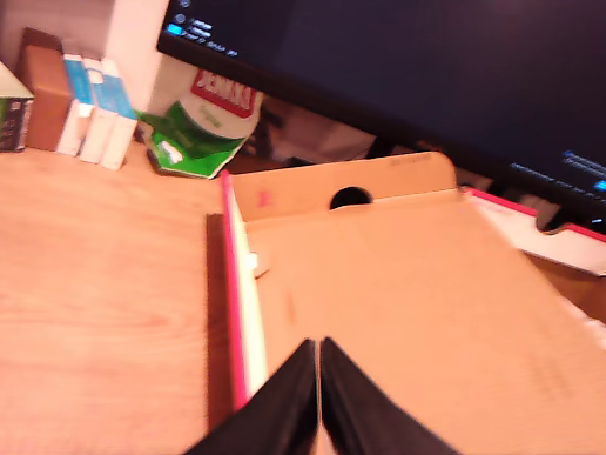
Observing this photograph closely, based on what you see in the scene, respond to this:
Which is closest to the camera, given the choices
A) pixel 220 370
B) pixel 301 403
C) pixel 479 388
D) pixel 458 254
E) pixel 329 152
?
pixel 301 403

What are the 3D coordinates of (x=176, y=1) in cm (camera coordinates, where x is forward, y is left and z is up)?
(44.8, 10.4, 18.7)

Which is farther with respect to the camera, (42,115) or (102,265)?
(42,115)

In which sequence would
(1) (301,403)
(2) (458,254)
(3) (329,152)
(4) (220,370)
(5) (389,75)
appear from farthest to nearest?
(3) (329,152) → (5) (389,75) → (2) (458,254) → (4) (220,370) → (1) (301,403)

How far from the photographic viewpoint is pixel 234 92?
561 mm

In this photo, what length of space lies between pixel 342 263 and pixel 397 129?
0.185 m

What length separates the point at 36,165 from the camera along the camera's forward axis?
441 mm

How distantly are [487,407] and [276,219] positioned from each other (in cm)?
24.8

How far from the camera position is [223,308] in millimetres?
386

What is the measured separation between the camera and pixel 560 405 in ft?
0.934

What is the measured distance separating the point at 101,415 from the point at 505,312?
25.1 centimetres

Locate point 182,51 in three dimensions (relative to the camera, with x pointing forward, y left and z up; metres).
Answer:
(0.464, 0.104, 0.152)

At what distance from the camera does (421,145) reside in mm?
536

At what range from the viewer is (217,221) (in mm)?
489

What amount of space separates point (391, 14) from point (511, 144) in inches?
7.26

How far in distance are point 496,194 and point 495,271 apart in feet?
0.828

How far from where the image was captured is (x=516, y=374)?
30.3 cm

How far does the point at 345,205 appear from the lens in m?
0.484

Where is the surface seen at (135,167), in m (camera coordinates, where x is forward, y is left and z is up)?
(0.509, 0.159, 0.057)

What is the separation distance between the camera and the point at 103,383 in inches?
11.43

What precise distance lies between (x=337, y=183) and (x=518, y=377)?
23.6 centimetres

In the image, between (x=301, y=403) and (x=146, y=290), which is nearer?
(x=301, y=403)

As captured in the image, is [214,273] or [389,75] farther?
[389,75]
